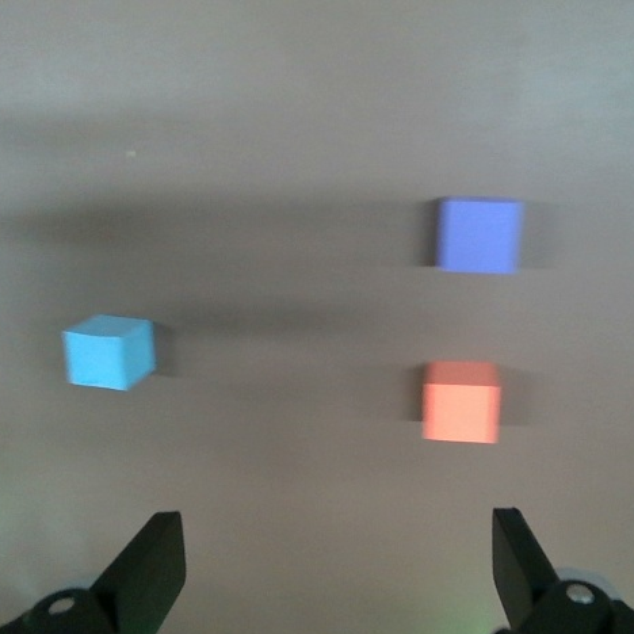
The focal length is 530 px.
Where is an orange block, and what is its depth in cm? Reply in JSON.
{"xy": [461, 389], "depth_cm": 48.9}
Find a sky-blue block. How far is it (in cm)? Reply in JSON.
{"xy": [109, 348], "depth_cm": 52.5}
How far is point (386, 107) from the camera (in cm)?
47.4
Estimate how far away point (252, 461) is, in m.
0.627
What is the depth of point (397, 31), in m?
0.452
